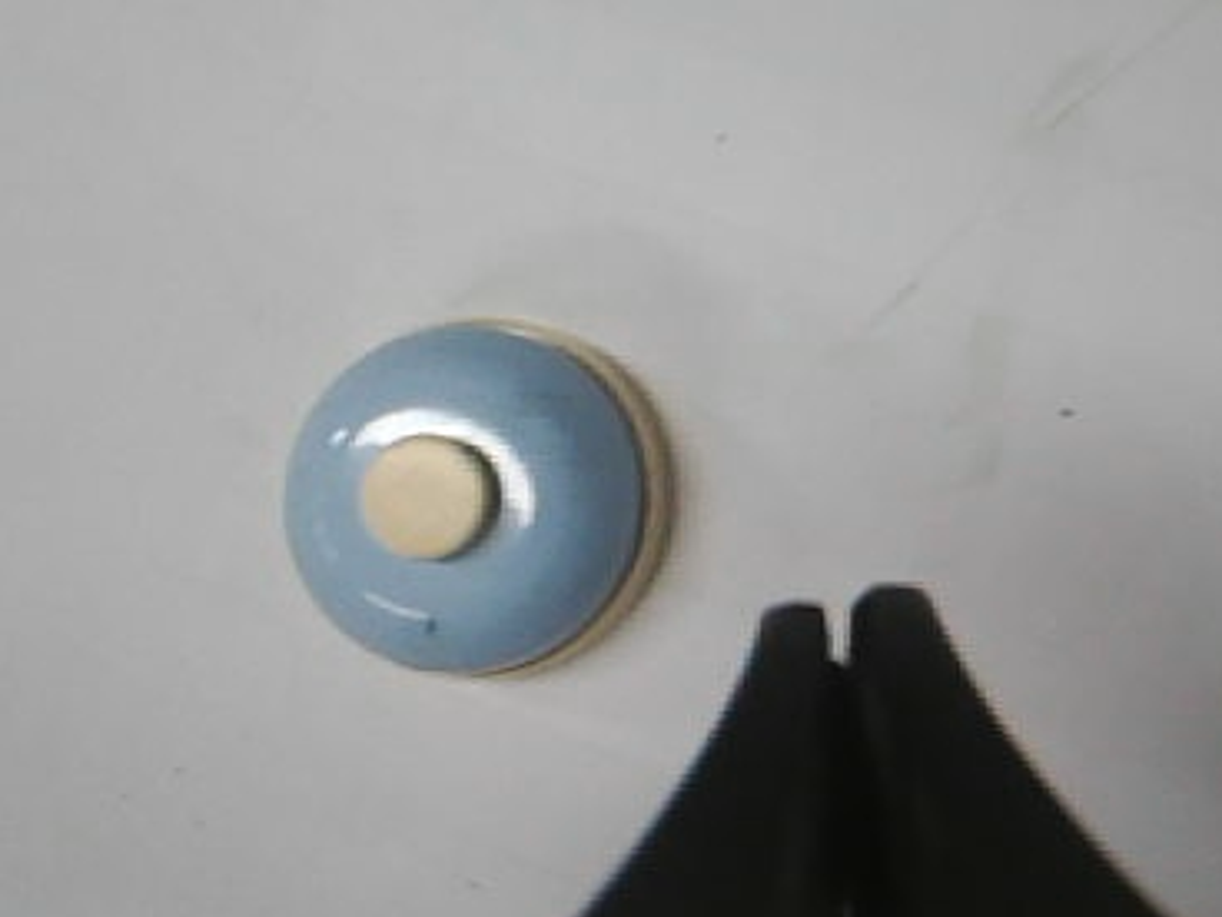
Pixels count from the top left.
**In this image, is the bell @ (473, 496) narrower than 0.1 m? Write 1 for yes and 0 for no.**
1

